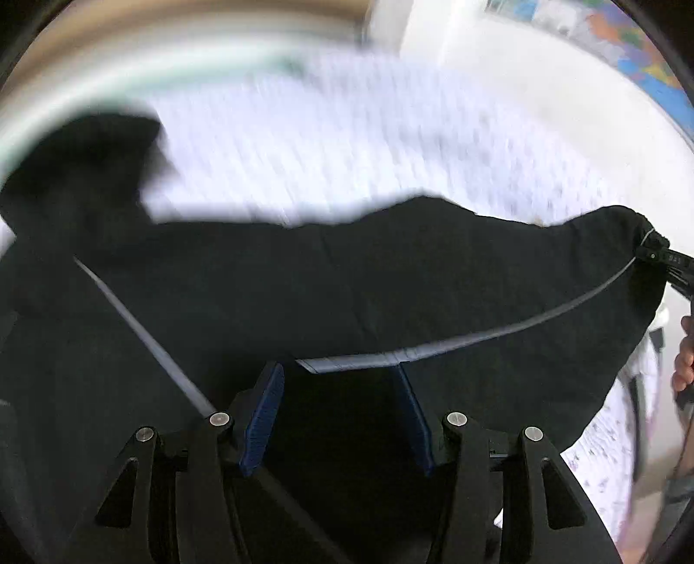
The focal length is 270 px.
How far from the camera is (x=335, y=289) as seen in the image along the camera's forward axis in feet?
0.516

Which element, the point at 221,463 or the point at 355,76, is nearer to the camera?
the point at 221,463

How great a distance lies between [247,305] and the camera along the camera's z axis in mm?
144

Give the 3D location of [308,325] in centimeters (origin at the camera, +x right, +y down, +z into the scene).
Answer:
(-1.8, 1.7, 14.2)

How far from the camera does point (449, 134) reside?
15.10 inches

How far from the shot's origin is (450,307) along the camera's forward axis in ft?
0.520

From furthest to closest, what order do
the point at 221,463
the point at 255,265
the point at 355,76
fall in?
1. the point at 355,76
2. the point at 255,265
3. the point at 221,463

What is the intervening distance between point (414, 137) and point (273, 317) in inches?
15.67

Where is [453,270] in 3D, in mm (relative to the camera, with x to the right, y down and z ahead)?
(78, -16, 176)

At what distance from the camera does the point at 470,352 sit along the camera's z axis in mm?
142

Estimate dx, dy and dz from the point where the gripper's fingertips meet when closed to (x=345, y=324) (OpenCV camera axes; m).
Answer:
(0.001, -0.018, 0.014)

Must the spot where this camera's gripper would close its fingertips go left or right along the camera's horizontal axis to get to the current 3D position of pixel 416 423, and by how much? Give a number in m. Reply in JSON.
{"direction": "right", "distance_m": 0.024}

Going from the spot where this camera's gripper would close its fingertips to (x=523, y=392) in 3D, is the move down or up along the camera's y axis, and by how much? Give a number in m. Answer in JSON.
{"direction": "down", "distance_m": 0.028}

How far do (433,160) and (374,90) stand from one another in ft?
0.785

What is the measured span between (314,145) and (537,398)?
15.98 inches

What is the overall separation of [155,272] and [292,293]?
98 mm

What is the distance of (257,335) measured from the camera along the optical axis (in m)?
0.134

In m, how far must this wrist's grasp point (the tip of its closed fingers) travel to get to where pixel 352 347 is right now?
0.010

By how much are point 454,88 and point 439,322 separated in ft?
2.003

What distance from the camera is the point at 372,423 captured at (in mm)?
114

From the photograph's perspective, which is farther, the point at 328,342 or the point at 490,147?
the point at 490,147

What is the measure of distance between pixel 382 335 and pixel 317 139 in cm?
34.9

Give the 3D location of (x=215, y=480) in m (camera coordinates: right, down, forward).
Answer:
(-0.031, 0.045, 0.047)

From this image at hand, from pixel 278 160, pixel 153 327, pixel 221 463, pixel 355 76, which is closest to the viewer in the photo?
pixel 221 463

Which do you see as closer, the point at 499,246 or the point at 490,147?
the point at 499,246

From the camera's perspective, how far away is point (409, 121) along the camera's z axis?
1.315 ft

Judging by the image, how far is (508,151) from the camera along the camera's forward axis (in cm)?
36.0
